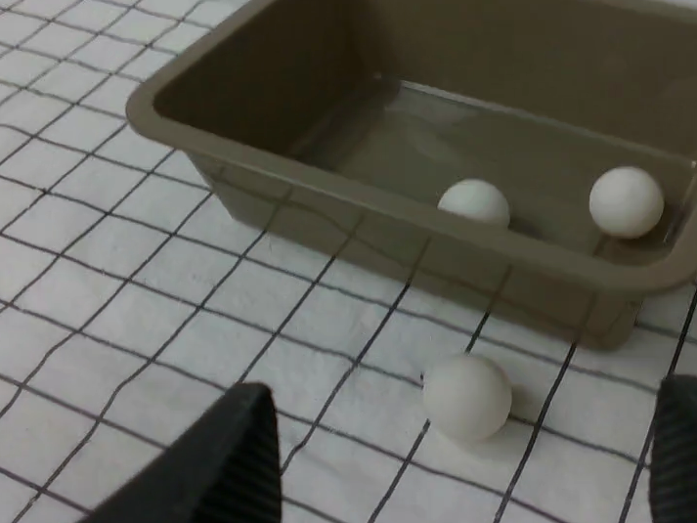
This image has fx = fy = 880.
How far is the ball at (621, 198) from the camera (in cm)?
47.0
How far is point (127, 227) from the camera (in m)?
0.523
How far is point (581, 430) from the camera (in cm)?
40.6
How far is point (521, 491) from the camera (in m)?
0.384
